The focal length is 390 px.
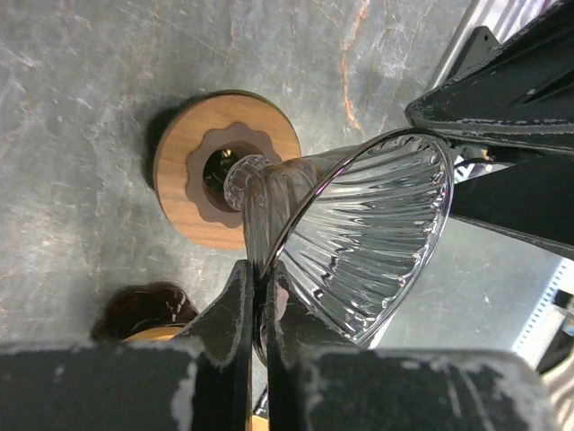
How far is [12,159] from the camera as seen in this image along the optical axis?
0.261m

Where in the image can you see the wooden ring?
[179,184]

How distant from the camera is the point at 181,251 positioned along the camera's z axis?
13.56 inches

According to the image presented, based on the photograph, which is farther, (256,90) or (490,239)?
(490,239)

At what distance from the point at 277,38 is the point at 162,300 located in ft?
0.820

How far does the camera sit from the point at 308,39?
0.349m

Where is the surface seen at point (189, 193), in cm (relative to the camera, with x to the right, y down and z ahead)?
(-6.0, -1.3, 23.4)

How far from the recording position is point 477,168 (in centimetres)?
51.3

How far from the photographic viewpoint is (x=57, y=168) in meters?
0.277

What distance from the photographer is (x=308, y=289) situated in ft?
0.585

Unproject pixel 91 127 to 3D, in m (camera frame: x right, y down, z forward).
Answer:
(-0.146, -0.065, 0.281)

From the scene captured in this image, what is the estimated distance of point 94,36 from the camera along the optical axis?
0.266 meters

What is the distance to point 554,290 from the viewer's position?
2.344 ft

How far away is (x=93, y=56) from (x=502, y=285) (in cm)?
63.6

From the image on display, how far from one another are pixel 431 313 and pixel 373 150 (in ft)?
1.537

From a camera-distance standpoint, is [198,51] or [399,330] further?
[399,330]

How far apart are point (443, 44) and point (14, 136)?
0.420m

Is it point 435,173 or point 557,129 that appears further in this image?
point 435,173
